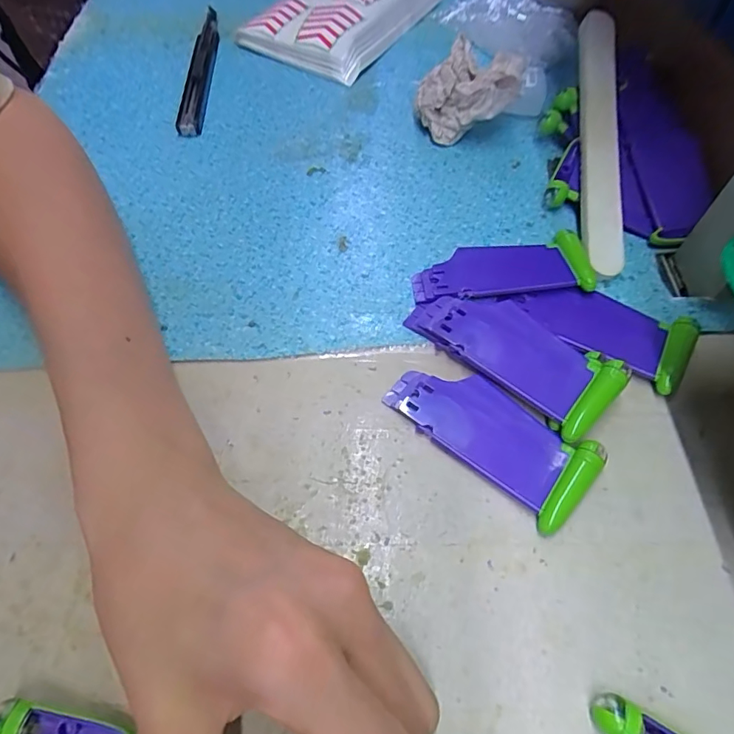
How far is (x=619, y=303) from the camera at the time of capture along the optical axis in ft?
0.831

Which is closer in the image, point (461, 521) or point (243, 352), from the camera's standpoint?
point (461, 521)

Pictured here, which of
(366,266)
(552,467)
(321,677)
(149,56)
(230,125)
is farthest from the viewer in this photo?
(149,56)

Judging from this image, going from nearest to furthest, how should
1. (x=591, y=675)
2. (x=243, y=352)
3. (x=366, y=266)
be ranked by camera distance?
(x=591, y=675), (x=243, y=352), (x=366, y=266)

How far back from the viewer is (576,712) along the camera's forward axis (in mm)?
170

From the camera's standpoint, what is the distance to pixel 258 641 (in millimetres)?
128

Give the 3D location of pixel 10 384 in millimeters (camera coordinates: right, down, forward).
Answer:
(-166, 8, 232)

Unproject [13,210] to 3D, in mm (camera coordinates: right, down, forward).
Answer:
(-155, -69, 218)

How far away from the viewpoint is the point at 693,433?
22.3cm

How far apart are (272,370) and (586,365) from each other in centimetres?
14.5

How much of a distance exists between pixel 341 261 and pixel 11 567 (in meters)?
0.201

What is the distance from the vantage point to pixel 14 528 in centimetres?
20.1

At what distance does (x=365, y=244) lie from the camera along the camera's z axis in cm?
27.9

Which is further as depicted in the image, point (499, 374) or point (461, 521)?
point (499, 374)

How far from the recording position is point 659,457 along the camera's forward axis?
0.720 ft

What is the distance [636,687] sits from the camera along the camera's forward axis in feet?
0.570

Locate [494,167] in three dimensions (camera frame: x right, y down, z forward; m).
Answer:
(0.080, -0.125, 0.312)

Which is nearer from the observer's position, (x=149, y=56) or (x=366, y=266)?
(x=366, y=266)

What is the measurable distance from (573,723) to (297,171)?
0.988 feet

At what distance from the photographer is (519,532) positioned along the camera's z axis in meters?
0.201

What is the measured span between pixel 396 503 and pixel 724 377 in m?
0.169

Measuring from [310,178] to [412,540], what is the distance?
22.0 centimetres
